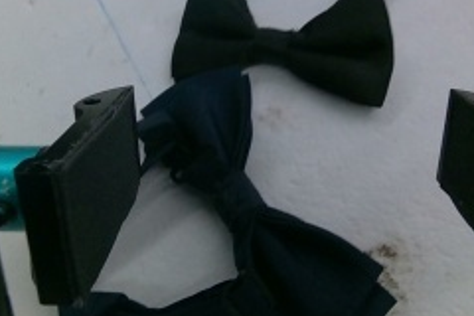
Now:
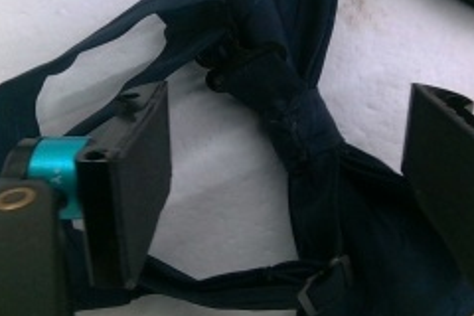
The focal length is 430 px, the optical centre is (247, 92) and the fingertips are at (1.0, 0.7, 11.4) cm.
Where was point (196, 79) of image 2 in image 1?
[167, 180]
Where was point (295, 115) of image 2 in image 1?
[227, 190]
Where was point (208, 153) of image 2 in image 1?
[180, 229]
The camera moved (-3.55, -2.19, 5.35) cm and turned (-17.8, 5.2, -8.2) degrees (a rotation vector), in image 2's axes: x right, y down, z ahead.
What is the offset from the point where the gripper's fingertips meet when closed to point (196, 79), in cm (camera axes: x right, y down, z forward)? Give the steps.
In image 1: (167, 180)
Lens distortion: small
Without the rotation = (167, 180) rotated by (17.8, -5.2, 8.2) degrees = (124, 31)
Shift in x = 124 - 196 = -72 px
Pixels from centre = 124 - 247 = -123 px
Depth = (focal length * move right - pixels from centre * move ahead) / shift = (430 * (-3.55) - (-123) * 5.35) / (-72) = (-1526.5 - (-658.05)) / (-72) = -868.45 / (-72) = 12.1 cm
Right of the camera = (x - centre x) * depth / focal length = (196 - 247) * 12.1 / 430 = -1.4 cm
Down from the camera = (y - centre y) * depth / focal length = (79 - 92) * 12.1 / 430 = -0.4 cm
From the fingertips = (right, down, depth) - fingertips = (-1.4, -0.4, 12.1) - (1.0, 0.7, 11.4) = (-2.4, -1.1, 0.7) cm
Between the fingers? maybe
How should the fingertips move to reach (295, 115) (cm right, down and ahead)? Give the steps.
In image 1: (227, 190)
Lens distortion: small
Without the rotation = (227, 190) rotated by (17.8, -5.2, 8.2) degrees = (184, 49)
Shift in x = 184 - 295 = -111 px
Pixels from centre = 184 - 247 = -63 px
Depth = (focal length * move right - pixels from centre * move ahead) / shift = (430 * (-3.55) - (-63) * 5.35) / (-111) = (-1526.5 - (-337.05)) / (-111) = -1189.45 / (-111) = 10.7 cm
Right of the camera = (x - centre x) * depth / focal length = (295 - 247) * 10.7 / 430 = 1.2 cm
Down from the camera = (y - centre y) * depth / focal length = (115 - 92) * 10.7 / 430 = 0.6 cm
From the fingertips = (right, down, depth) - fingertips = (1.2, 0.6, 10.7) - (1.0, 0.7, 11.4) = (0.2, -0.1, -0.7) cm
Between the fingers? yes
